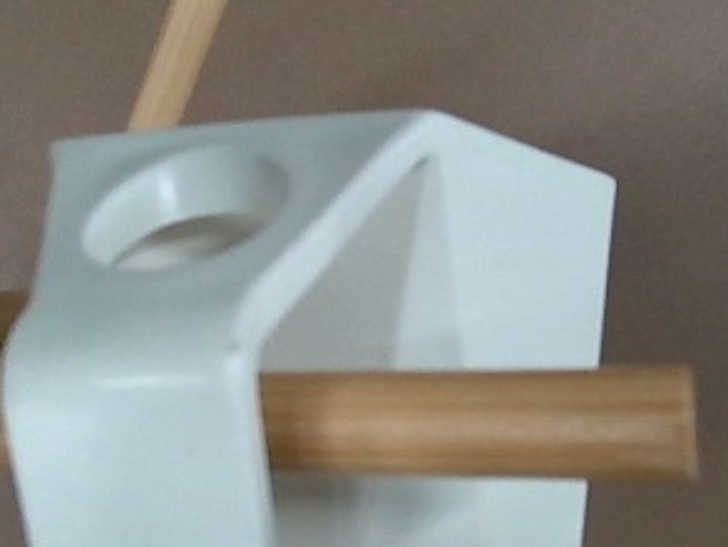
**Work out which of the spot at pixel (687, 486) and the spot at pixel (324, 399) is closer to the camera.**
The spot at pixel (324, 399).

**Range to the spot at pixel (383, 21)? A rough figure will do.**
36 centimetres.

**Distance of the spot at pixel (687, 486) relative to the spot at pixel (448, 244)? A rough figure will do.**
29 centimetres.

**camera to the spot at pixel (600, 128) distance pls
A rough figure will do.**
36 centimetres.

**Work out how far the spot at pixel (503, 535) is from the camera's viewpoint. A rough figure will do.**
12 centimetres.

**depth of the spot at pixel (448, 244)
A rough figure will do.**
11 centimetres.

